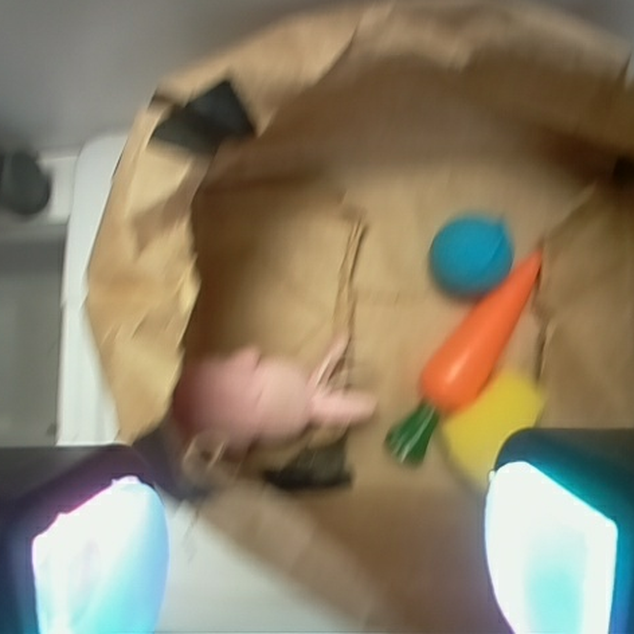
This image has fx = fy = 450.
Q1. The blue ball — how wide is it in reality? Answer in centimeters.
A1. 3.8 centimeters

